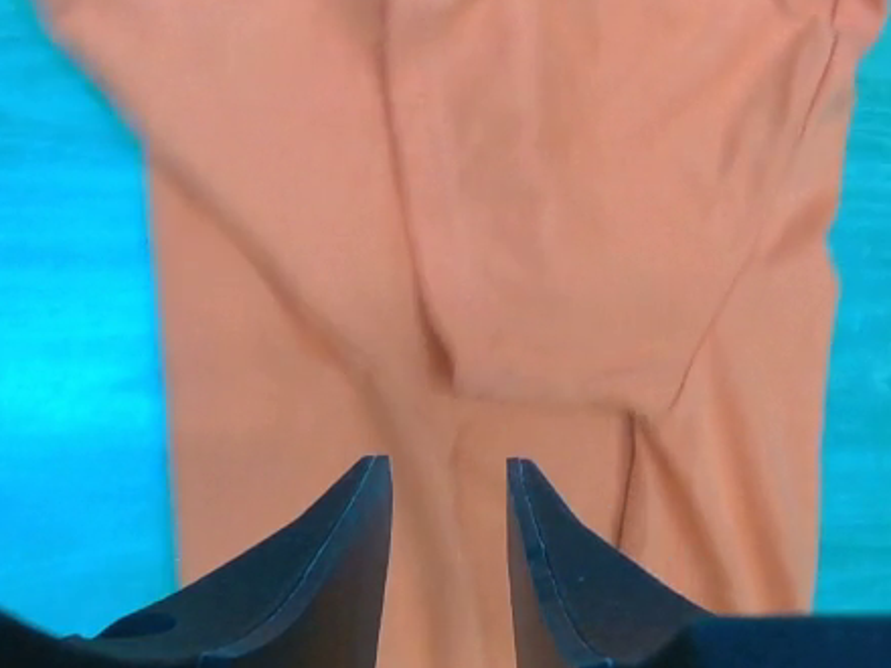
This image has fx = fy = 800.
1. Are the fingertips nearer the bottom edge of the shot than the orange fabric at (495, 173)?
yes
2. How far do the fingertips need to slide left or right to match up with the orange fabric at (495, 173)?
right by 1.2 centimeters
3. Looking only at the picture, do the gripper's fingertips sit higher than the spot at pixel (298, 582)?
yes
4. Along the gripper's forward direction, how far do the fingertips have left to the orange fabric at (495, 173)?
15.4 centimeters
